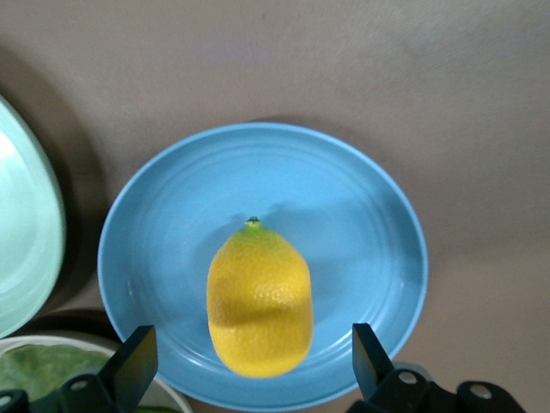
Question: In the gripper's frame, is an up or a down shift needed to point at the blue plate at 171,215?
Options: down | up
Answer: up

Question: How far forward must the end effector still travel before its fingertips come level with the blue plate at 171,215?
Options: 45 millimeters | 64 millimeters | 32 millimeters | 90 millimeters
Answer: 45 millimeters

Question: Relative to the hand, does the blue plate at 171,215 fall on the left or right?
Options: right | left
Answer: left

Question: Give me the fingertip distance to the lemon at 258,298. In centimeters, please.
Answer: 1.5 centimeters

